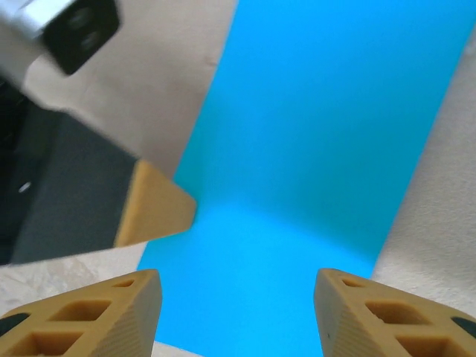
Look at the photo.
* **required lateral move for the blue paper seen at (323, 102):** right
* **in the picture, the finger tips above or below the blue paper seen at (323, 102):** below
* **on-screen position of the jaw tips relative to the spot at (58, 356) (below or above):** above
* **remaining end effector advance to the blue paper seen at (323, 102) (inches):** 2.7
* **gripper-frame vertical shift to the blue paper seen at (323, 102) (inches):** up: 1.7
